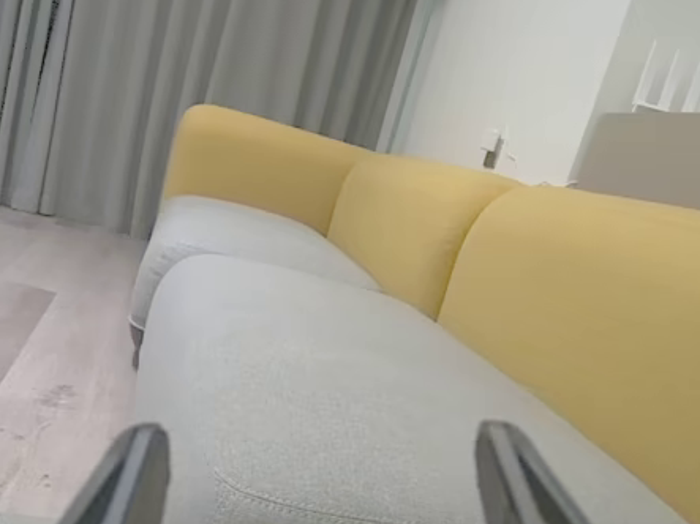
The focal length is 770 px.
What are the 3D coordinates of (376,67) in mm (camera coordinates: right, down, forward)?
(119, -898, 3800)

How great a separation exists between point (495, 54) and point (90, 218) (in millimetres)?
1951

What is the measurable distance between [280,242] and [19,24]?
204.6cm

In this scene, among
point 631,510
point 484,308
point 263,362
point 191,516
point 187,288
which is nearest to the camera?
point 191,516

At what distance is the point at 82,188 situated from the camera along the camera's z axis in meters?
3.557

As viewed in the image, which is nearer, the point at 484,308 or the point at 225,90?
the point at 484,308

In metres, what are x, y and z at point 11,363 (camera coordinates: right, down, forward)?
(-0.718, 0.213, 1.595)

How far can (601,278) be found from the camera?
119.4 cm

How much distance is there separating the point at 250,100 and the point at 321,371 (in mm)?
2980

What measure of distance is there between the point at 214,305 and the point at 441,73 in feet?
7.448

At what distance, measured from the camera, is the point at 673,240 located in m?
1.103

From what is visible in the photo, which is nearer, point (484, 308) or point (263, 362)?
point (263, 362)

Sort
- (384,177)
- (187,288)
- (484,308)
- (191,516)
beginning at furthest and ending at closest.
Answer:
(384,177) > (484,308) > (187,288) > (191,516)

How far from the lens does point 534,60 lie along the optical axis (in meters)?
2.377

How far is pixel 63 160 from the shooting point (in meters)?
3.517

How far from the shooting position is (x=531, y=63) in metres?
2.392

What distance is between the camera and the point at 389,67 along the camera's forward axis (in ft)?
12.521

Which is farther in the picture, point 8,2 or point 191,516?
point 8,2

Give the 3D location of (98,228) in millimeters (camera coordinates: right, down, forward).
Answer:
(-1156, -155, 3565)

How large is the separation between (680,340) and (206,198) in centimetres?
199.8

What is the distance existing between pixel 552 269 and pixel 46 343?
116.1 centimetres

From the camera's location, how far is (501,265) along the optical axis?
1.535 meters

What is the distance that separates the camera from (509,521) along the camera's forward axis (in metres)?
0.087
